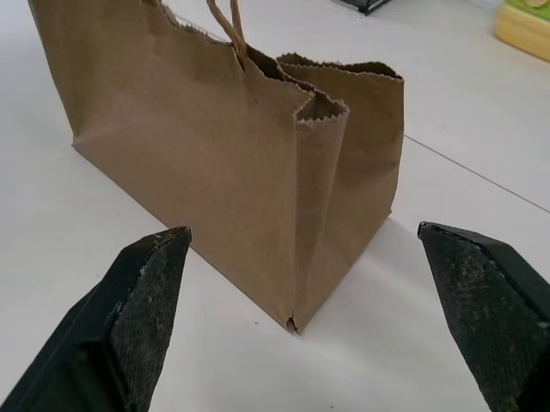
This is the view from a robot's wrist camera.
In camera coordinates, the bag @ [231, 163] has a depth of 155 millimeters.
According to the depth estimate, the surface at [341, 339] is 176 millimeters from the camera.
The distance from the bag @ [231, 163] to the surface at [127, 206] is 99 millimeters.
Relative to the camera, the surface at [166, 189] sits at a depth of 197 millimeters.
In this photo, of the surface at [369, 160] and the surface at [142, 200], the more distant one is the surface at [142, 200].
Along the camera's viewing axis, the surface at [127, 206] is 217 millimeters out.
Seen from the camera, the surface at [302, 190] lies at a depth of 120 millimeters.
